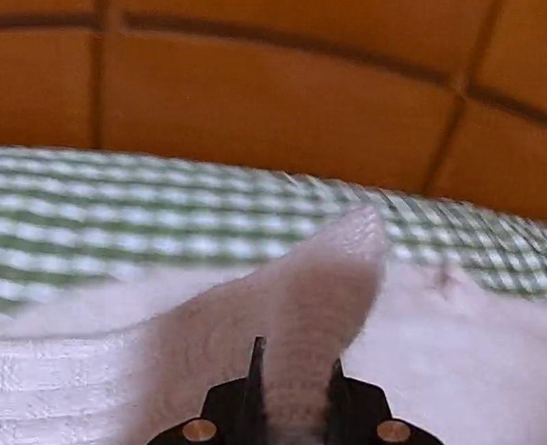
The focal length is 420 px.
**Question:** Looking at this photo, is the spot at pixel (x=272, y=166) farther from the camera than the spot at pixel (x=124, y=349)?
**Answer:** Yes.

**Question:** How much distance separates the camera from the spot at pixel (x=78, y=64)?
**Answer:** 14.9 inches.

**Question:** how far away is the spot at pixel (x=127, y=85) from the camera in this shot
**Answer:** 15.8 inches.

